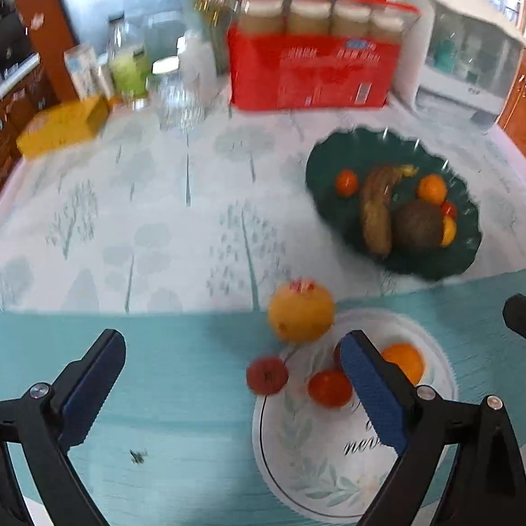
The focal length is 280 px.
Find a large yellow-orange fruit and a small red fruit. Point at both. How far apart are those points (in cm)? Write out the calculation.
Large yellow-orange fruit: pixel (300, 314), depth ≈ 19.9 cm
Small red fruit: pixel (267, 376), depth ≈ 20.0 cm
Difference in the image plane ≈ 5.5 cm
Depth difference = 20.0 - 19.9 = 0.1 cm
Distance = √(difference in the image plane² + depth difference²) = √(5.5² + 0.1²) = 5.5 cm
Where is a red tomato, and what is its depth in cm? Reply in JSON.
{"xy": [329, 386], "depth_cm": 19.0}
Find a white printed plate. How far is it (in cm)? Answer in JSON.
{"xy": [322, 470], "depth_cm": 17.5}
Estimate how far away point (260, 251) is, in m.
0.286
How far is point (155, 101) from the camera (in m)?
0.413
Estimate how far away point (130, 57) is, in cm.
37.8
